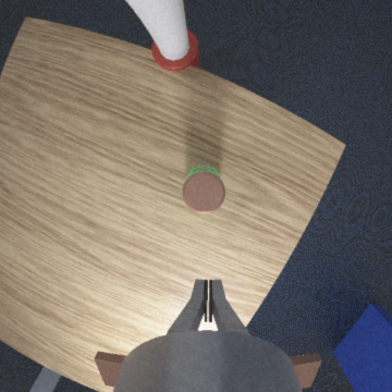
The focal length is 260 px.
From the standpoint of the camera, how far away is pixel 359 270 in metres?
1.306

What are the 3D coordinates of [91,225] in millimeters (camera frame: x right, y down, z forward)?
(-232, 65, 537)

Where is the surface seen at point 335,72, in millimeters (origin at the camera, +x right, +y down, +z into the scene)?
(692, -626, 1061)

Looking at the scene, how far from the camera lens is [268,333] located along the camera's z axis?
1.414 meters

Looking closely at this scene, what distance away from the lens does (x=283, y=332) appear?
141.3 cm

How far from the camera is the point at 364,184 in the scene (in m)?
1.187

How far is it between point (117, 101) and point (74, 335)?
2.087 ft

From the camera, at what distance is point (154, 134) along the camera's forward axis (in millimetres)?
490

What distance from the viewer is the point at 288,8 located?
0.993 metres

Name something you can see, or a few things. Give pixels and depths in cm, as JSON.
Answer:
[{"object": "can", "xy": [204, 189], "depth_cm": 38.8}]

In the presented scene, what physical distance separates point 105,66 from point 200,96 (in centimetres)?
20.8

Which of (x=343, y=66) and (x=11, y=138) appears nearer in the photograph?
(x=11, y=138)

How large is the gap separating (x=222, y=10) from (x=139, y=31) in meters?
0.408

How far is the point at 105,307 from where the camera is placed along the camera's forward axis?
0.587 m

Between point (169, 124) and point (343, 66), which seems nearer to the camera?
point (169, 124)

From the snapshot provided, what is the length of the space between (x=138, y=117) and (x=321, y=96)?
1.004 metres

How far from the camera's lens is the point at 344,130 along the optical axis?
1127 mm
